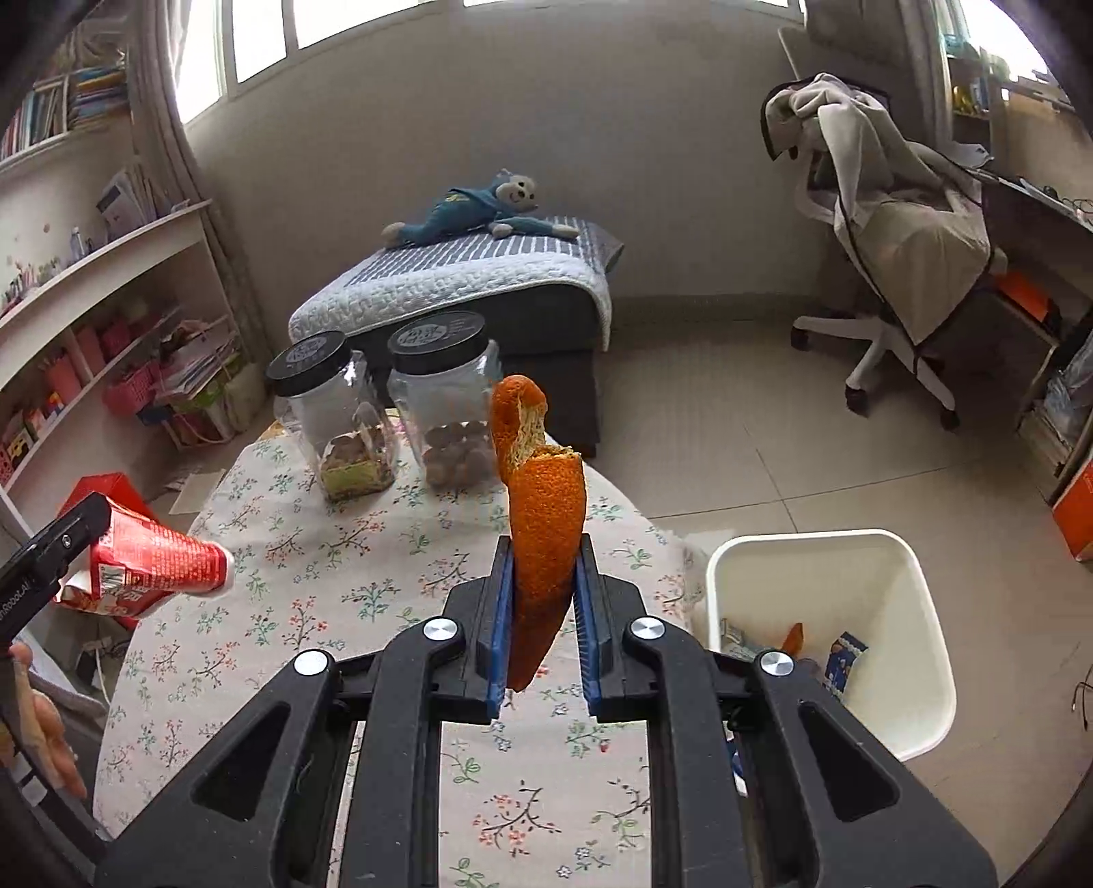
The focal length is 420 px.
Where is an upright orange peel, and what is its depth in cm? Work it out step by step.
Location: (547, 520)
Edge pixels: (510, 533), (583, 529)
Size in the image = √((583 - 510)² + (533 - 529)²) = 73 px
Actual size ≈ 1.9 cm
Distance = focal length · actual size / size in the image = 420 · 1.9 / 73 = 10.9 cm
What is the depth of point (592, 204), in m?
1.04
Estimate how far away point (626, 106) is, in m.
0.84
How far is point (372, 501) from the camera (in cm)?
42.8
